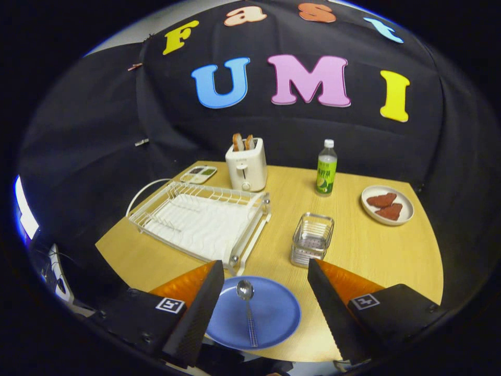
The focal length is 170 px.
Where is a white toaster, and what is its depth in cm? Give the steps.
Position in the image: (247, 163)
Opposite edges: (228, 168), (265, 163)
Apparent size = sqrt((265 - 228)**2 + (168 - 163)**2) = 37 px
True size ~ 12.7 cm
Distance from the camera = focal length * true size / apparent size = 170 * 12.7 / 37 = 58.4 cm
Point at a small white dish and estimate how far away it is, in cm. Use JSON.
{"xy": [372, 191], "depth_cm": 52.7}
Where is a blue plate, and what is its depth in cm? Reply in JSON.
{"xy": [275, 306], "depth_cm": 25.8}
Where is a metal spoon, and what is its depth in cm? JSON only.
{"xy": [247, 296], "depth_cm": 27.1}
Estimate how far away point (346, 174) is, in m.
0.666
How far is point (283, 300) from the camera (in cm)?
26.6
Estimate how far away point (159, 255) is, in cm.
38.0
